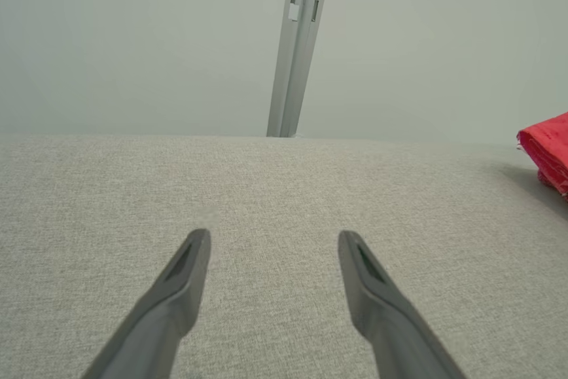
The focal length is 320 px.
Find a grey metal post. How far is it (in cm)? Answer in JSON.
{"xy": [293, 63], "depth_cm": 63.5}
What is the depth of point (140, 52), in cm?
55.5
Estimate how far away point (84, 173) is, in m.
0.266
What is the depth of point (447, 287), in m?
0.214
